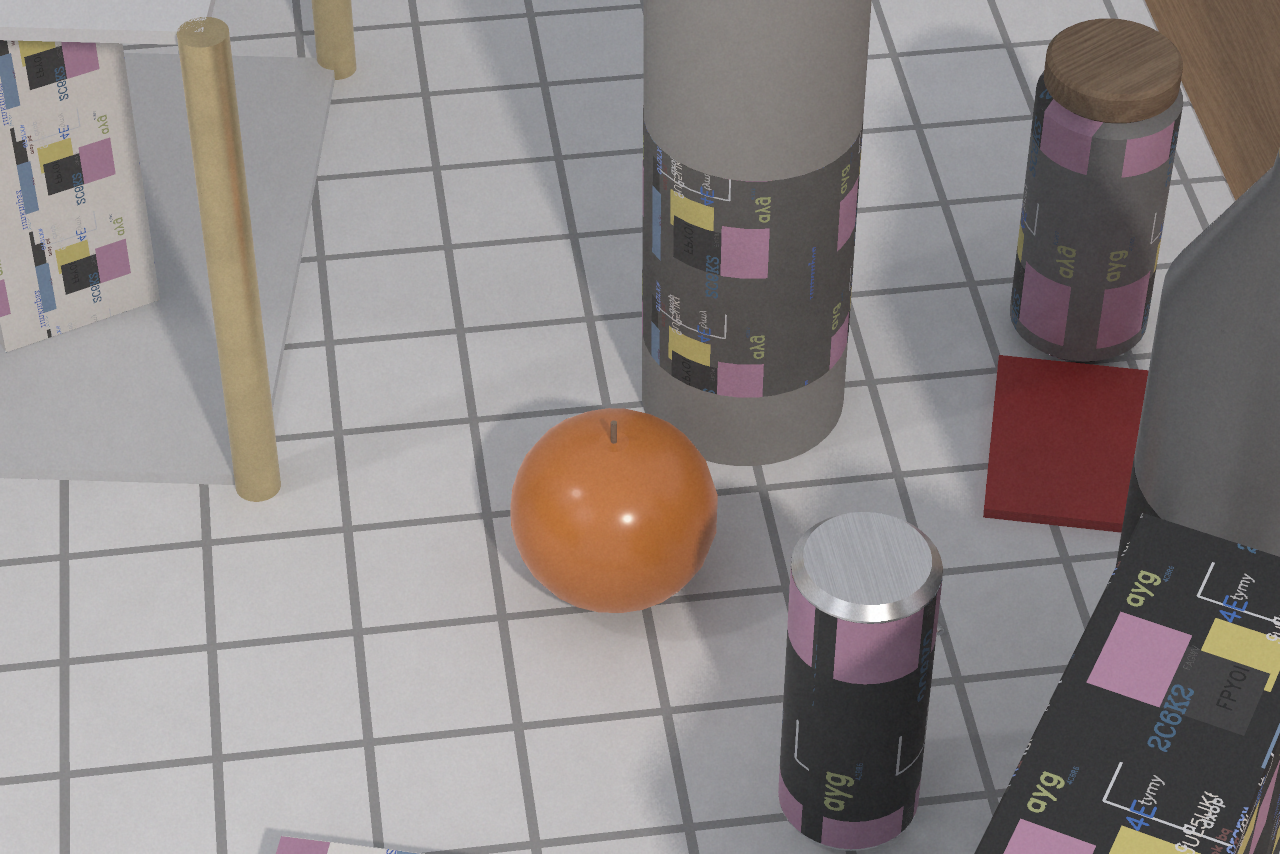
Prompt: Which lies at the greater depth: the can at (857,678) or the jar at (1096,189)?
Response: the jar

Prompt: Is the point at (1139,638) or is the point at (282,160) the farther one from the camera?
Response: the point at (282,160)

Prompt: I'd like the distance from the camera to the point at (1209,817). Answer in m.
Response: 0.82 meters

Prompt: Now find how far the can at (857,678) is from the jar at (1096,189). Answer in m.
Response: 0.29 meters

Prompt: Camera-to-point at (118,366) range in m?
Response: 1.29 meters

